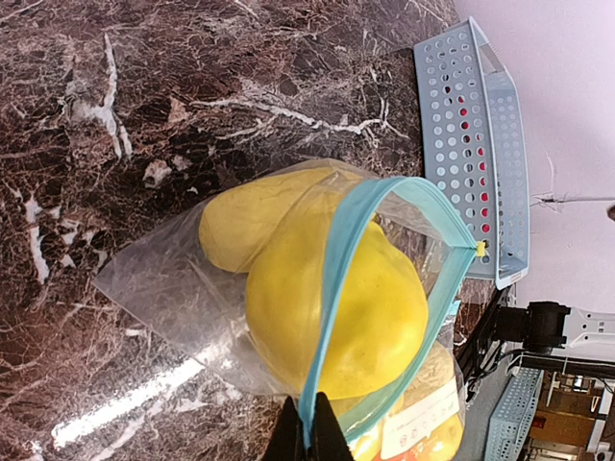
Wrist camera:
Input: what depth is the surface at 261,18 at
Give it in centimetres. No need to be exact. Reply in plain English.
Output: Seen from the camera, the surface at 261,18 lies at a depth of 20 cm.
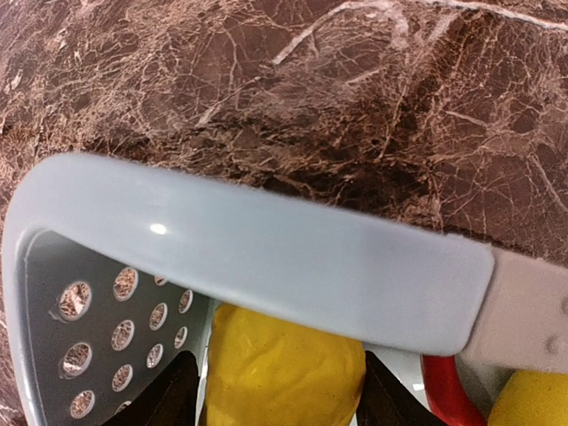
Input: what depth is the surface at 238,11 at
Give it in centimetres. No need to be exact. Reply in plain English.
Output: Seen from the camera, the surface at 238,11 lies at a depth of 11 cm.
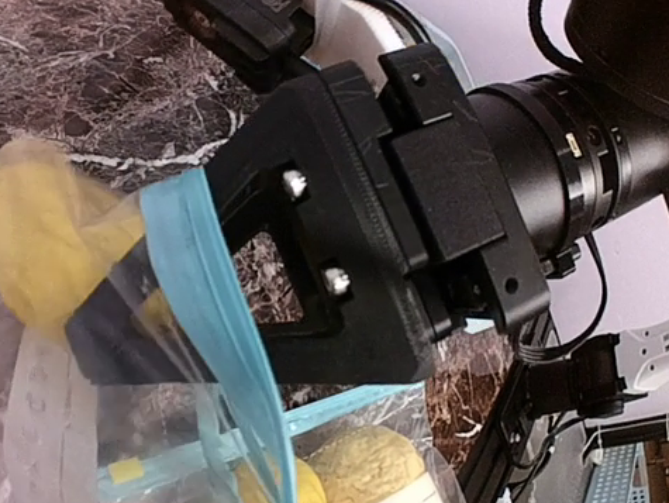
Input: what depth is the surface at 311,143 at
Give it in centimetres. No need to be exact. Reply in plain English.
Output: Seen from the camera, the surface at 311,143 lies at a depth of 9 cm.
